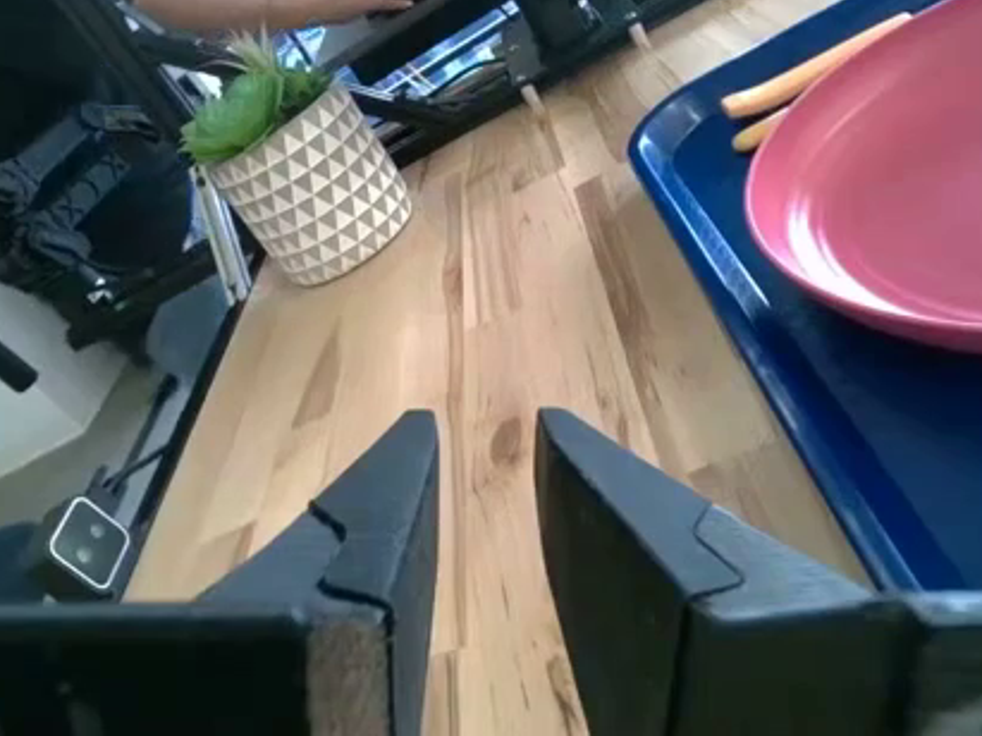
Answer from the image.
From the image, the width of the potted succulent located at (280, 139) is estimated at 12.3 cm.
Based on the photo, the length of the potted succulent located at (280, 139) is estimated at 17.7 cm.
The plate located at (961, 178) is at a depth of 32.5 cm.
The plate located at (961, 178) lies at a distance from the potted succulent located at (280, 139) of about 42.5 cm.
